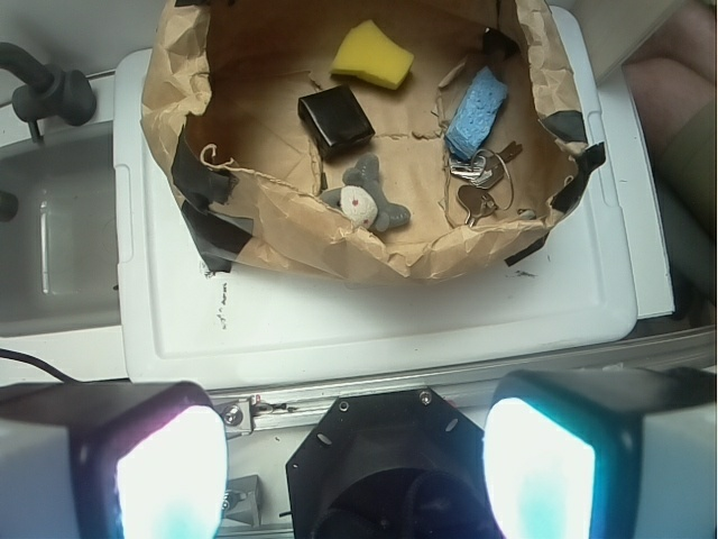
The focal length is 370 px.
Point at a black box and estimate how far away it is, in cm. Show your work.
Location: (336, 120)
Endpoints: (318, 92), (352, 149)
Span in pixels = sqrt((352 - 318)^2 + (149 - 92)^2) = 66 px
Physical span ≈ 4.9 cm
Depth = focal length * physical span / span in pixels = 370 * 4.9 / 66 = 27.5 cm
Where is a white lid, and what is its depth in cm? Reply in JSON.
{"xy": [370, 321], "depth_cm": 28.7}
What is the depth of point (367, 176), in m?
0.279
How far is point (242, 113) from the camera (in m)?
0.303
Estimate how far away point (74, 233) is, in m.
0.317
